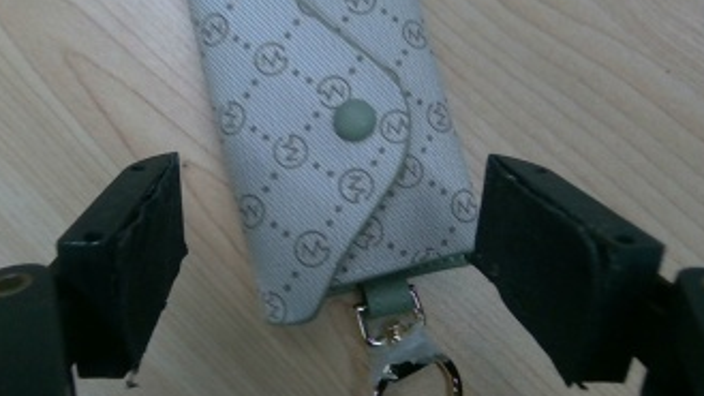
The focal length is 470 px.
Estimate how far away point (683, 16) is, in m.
0.155
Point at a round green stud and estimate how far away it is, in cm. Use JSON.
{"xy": [354, 120], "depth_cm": 11.4}
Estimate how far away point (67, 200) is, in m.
0.134
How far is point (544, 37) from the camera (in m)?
0.150
